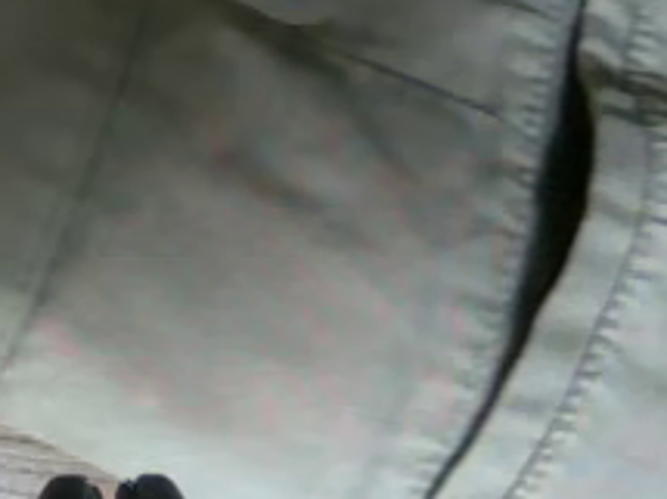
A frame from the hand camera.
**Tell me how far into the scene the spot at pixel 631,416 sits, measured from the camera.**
About 0.224m

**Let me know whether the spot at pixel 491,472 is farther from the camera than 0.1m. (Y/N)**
Y

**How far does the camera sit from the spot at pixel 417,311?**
About 0.203m

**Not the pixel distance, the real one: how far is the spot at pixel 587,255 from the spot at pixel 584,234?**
About 0.004m

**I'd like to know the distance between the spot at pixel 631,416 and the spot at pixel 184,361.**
About 0.095m

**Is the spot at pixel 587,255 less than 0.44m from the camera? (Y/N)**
Y

